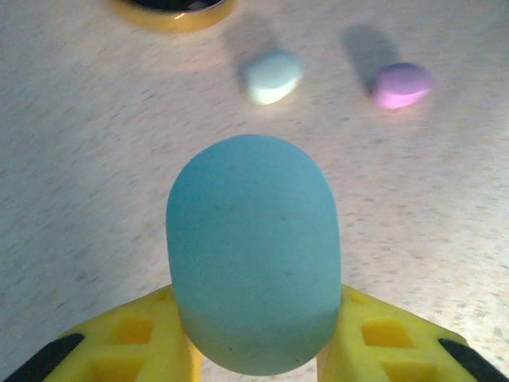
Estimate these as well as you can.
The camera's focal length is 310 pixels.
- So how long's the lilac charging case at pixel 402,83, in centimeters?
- I'd guess 6.0 cm.
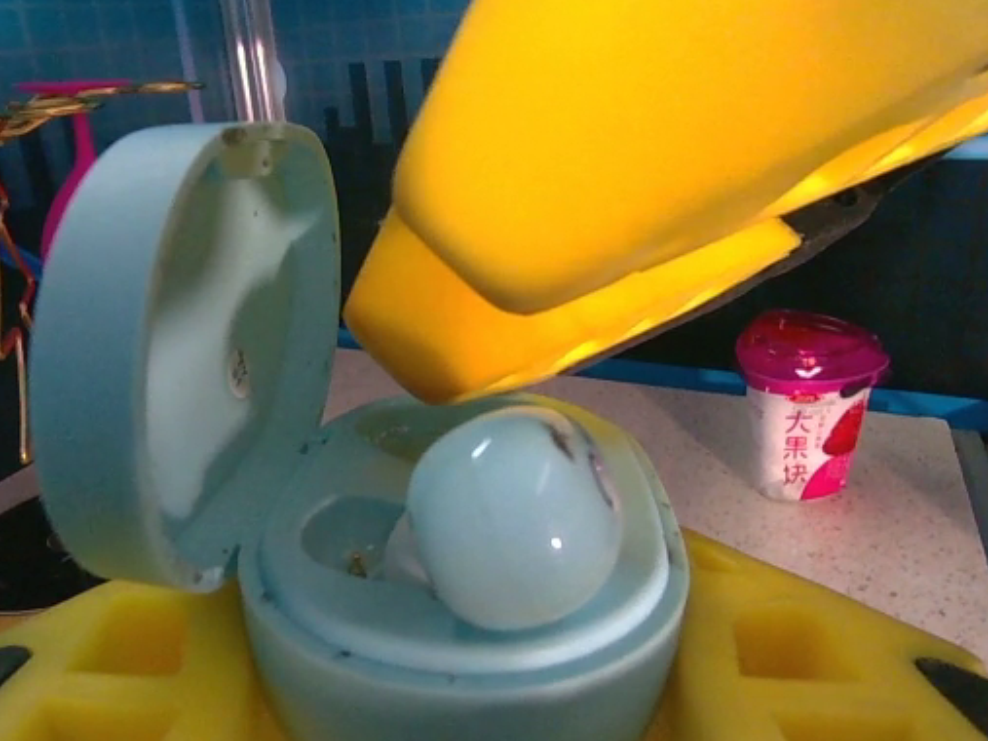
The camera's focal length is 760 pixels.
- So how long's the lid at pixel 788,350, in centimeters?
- I'd guess 9.0 cm.
